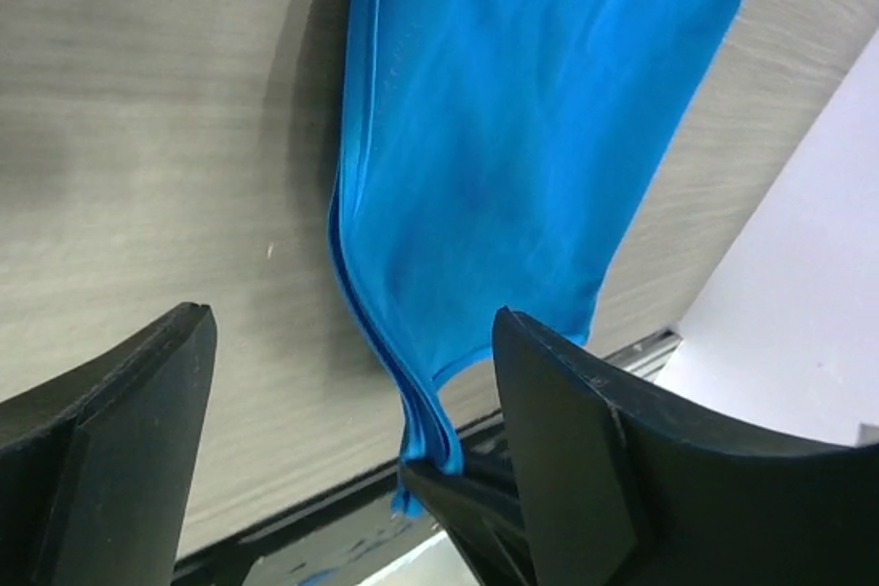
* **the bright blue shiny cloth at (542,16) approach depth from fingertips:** 5.2 inches
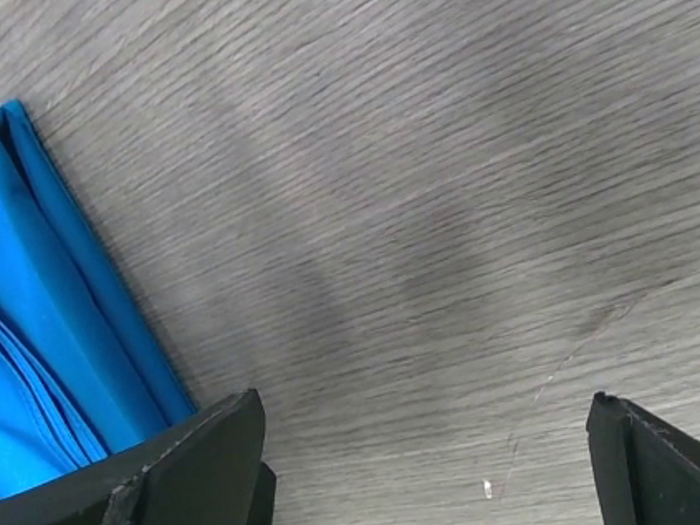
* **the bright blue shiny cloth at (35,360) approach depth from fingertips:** 3.5 inches
